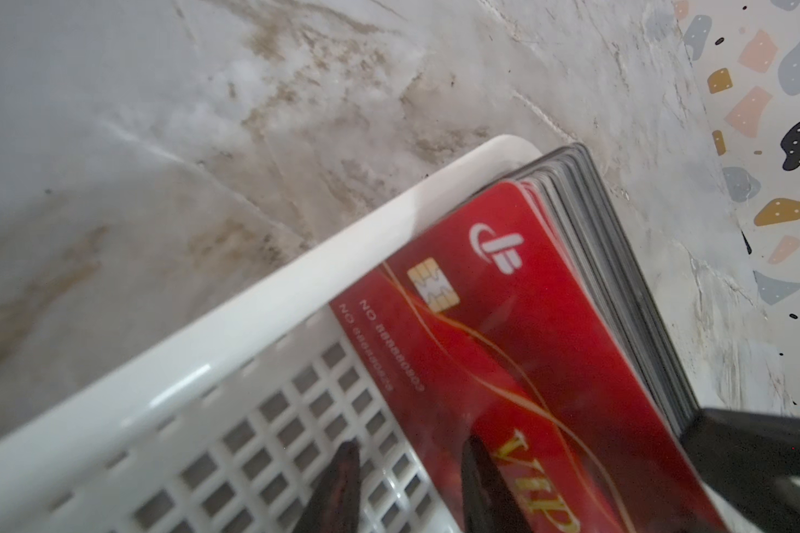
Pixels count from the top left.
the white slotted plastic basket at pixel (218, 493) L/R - left
